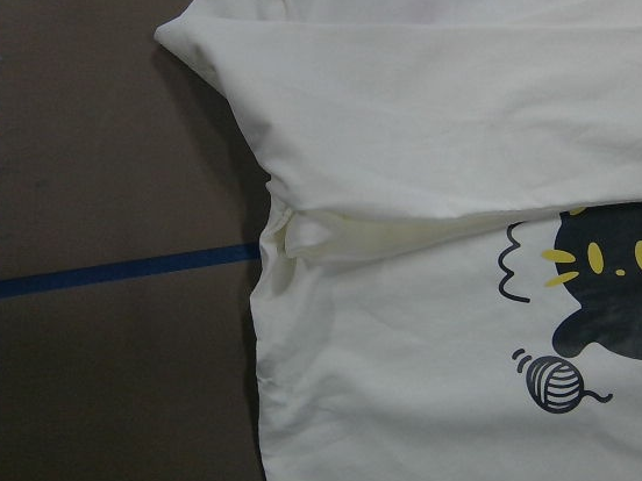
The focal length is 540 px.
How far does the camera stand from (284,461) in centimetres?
27.7

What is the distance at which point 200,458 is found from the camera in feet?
0.913

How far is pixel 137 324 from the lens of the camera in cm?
29.7

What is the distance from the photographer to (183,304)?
11.85 inches

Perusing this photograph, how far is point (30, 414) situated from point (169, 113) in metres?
0.184

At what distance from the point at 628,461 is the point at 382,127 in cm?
23.0

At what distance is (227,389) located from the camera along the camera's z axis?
0.948 feet

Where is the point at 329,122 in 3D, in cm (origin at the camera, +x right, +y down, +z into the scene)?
(0.5, -7.3, 33.5)

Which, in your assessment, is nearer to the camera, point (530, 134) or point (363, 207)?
point (363, 207)

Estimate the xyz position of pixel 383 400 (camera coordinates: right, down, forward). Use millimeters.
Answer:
(33, 85, 289)

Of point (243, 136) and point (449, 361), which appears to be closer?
point (449, 361)

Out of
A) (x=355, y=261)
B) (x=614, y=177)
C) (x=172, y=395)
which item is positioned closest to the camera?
(x=172, y=395)

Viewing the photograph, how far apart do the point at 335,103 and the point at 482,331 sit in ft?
0.540

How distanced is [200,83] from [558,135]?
0.756 feet

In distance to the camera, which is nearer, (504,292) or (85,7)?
(504,292)

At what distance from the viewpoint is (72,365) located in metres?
0.290

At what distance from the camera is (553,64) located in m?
0.358

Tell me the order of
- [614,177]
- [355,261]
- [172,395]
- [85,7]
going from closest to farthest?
[172,395] < [355,261] < [614,177] < [85,7]

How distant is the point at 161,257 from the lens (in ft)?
1.012

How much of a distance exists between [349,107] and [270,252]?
108 millimetres

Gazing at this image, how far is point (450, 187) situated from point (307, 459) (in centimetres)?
17.4

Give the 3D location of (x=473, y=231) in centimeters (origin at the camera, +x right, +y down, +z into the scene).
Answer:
(9.1, -0.5, 31.9)

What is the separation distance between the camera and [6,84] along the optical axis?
1.111 feet
